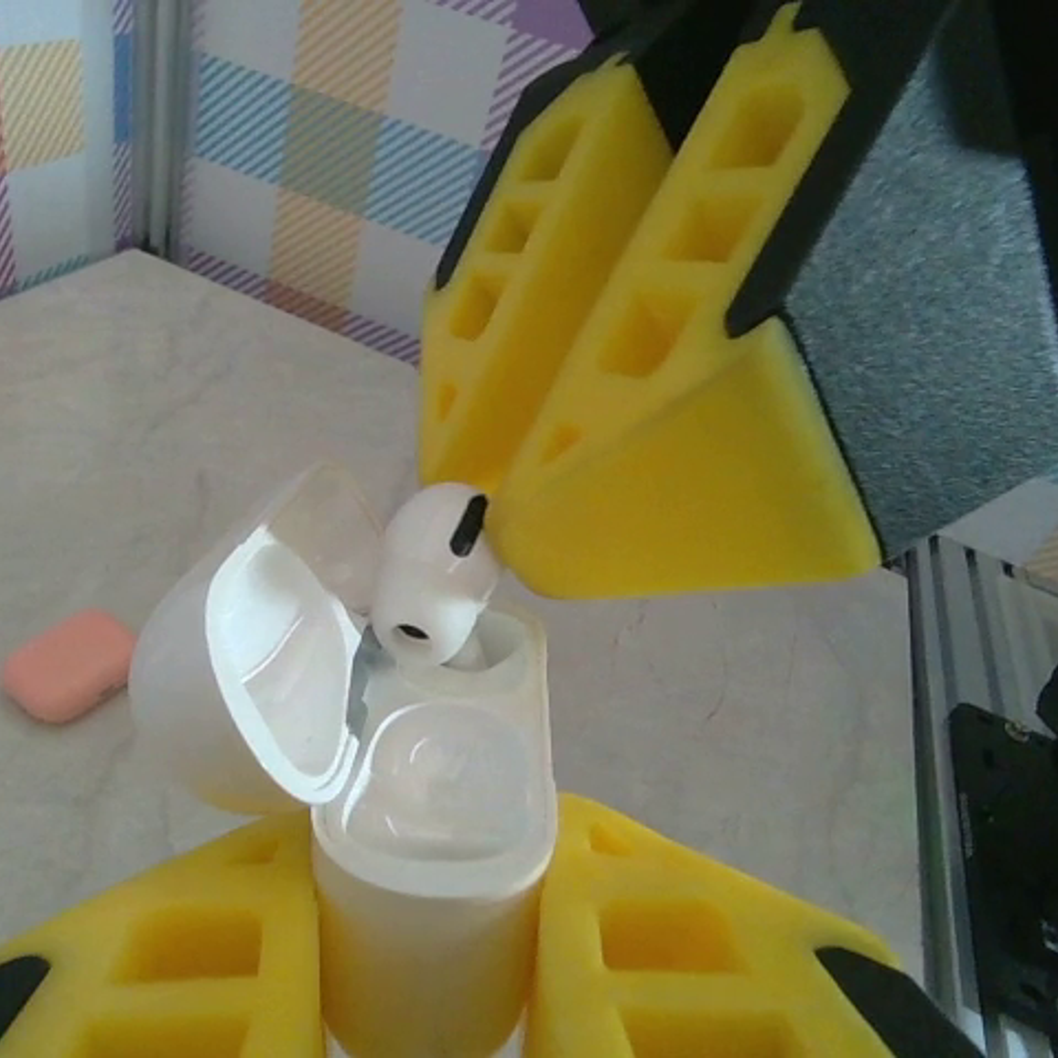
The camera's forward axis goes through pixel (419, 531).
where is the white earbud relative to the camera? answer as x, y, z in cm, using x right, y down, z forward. 0.2, 0.5, 9.8
